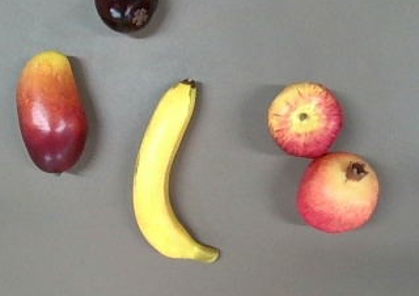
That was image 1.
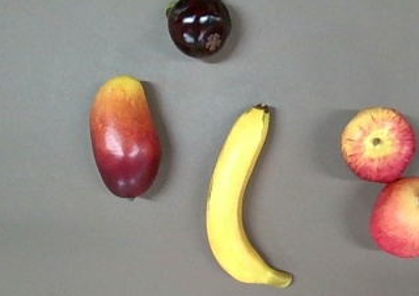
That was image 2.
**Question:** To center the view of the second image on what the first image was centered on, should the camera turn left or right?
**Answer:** right

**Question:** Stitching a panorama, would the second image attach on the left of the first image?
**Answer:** yes

